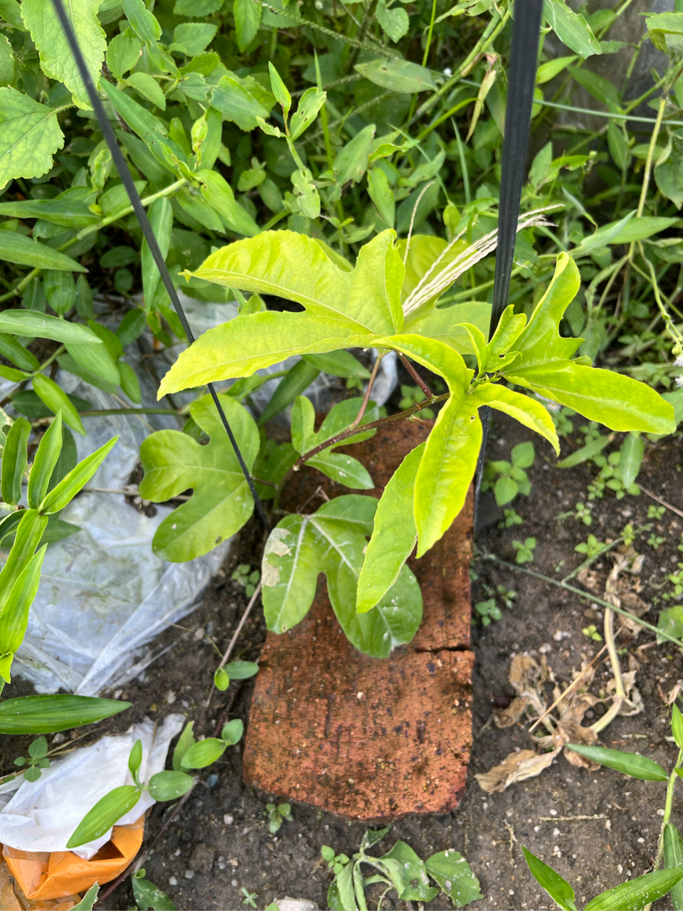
1. I need the width of the red clay brick. Use a full sentence.
The red clay brick measures 0.117 metres across.
2. Whats the length of the clover-like leaf at <203, 477>
Use a full sentence.
The longest side of the clover-like leaf at <203, 477> is approximately 0.092 metres.
3. The crumpled plastic sheet at <117, 539> — how wide is it in reality? Use a full sentence.
Edge to edge, the crumpled plastic sheet at <117, 539> spans 0.163 metres.
4. Which one is more distant from the lens: the crumpled plastic sheet at <117, 539> or the yellow-green young leaf at <302, 283>? Use a full sentence.
Looking at the crumpled plastic sheet at <117, 539> and the yellow-green young leaf at <302, 283>, the one further back is the crumpled plastic sheet.
5. what's the real distance the clover-like leaf at <203, 477> to the red clay brick at <370, 699>
Use a full sentence.
The segment joining the clover-like leaf at <203, 477> and the red clay brick at <370, 699> has a length of 0.153 metres.
